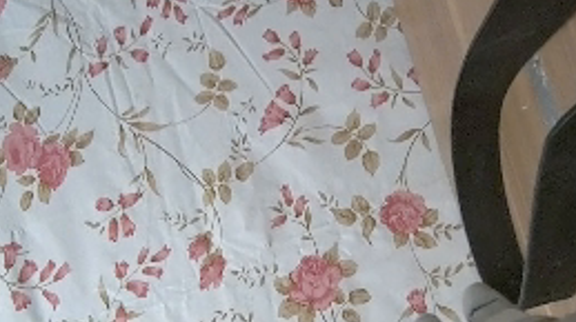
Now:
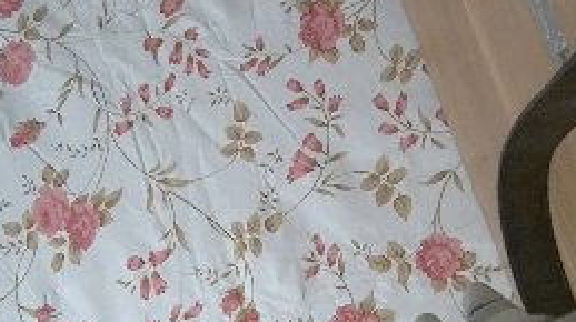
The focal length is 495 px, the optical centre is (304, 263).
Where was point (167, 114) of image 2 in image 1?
[142, 57]
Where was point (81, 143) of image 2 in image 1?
[54, 82]
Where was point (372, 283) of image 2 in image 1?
[337, 235]
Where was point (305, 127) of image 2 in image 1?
[279, 79]
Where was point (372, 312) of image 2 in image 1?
[335, 262]
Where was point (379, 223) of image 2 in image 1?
[346, 176]
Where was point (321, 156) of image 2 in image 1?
[293, 108]
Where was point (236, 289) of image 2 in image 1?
[204, 235]
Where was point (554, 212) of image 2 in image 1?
[504, 160]
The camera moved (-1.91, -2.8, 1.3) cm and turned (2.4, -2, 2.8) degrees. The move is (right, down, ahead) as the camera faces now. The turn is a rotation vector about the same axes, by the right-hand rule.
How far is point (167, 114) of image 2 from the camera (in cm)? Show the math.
Match in image 1: (142, 57)
Lens distortion: small, but non-square pixels can throw off triangulation
Depth by eye ≈ 60.3 cm
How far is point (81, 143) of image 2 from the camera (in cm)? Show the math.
Match in image 1: (54, 82)
Lens distortion: small, but non-square pixels can throw off triangulation
Depth by eye ≈ 61.8 cm
